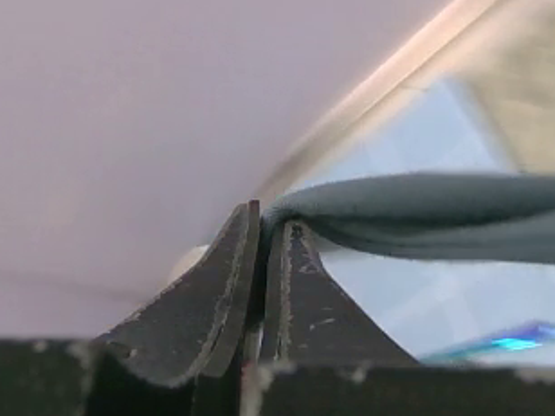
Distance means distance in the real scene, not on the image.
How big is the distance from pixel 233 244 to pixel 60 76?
1.291ft

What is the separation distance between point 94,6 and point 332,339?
0.406 m

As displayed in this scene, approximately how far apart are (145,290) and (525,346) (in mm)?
394

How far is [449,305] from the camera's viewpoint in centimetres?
51.1

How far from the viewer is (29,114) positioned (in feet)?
1.611

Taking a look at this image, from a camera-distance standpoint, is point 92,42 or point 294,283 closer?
point 294,283

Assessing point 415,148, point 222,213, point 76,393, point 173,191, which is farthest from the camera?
point 222,213

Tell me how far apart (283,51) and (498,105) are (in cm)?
17.0

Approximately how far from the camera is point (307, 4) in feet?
1.698

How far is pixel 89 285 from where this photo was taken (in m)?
0.676

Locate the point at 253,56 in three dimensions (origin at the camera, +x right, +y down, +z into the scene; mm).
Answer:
(-19, -118, 540)

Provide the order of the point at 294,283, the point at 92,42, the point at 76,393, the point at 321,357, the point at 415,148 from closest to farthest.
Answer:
the point at 76,393 → the point at 321,357 → the point at 294,283 → the point at 92,42 → the point at 415,148

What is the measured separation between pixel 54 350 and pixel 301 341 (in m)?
0.048

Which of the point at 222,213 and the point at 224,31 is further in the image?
the point at 222,213

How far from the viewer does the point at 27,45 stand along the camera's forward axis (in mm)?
446

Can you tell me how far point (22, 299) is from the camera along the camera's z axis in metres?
0.619

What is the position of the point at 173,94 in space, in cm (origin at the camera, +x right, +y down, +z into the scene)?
(-7.9, -8.7, 53.6)

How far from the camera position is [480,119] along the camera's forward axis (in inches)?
20.82

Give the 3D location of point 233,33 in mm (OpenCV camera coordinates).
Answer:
(-32, -129, 512)

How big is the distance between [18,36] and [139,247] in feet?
0.894

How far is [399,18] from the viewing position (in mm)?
572

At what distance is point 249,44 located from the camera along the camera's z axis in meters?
0.527
